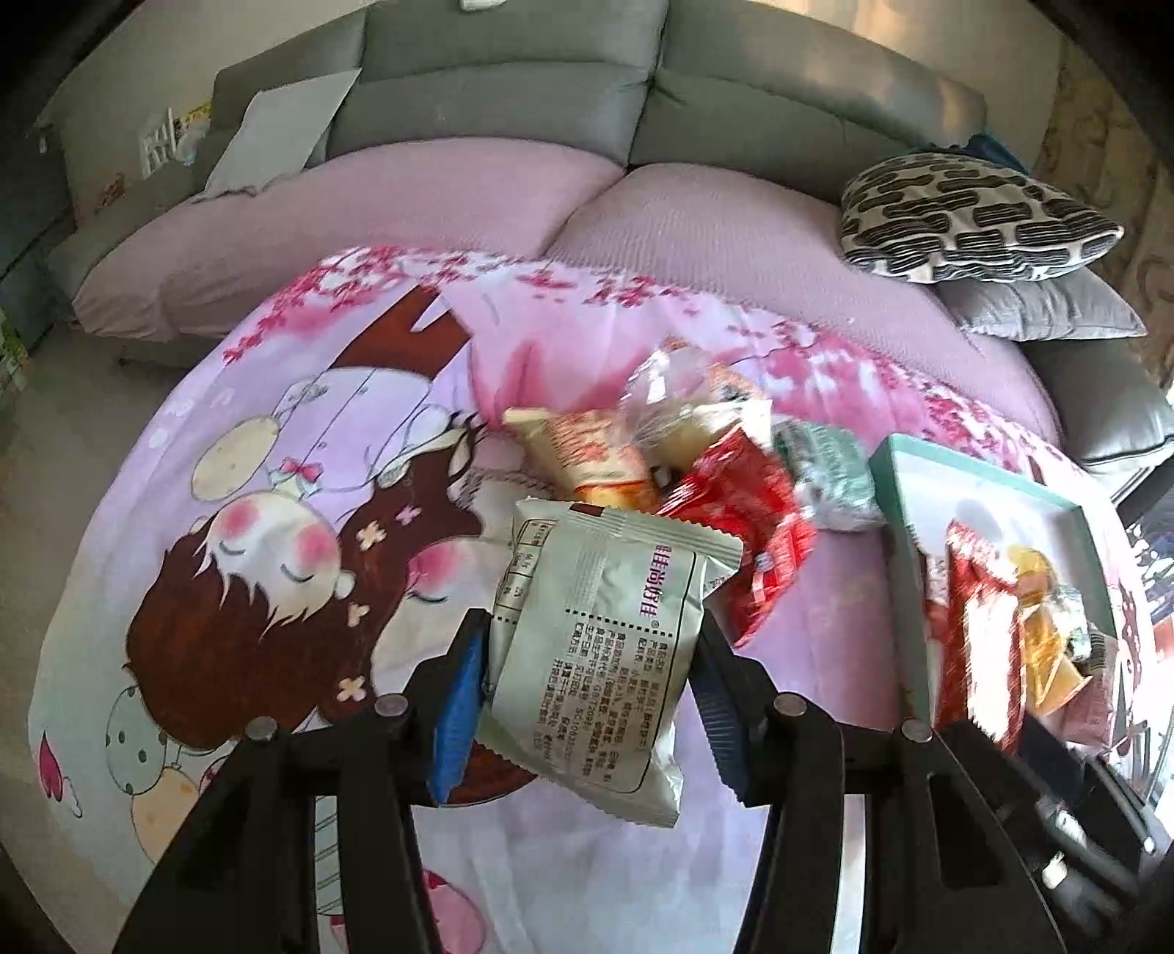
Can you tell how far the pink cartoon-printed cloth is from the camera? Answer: roughly 21.1 cm
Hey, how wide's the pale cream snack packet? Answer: roughly 4.8 cm
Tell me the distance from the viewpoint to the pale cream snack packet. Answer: roughly 10.1 cm
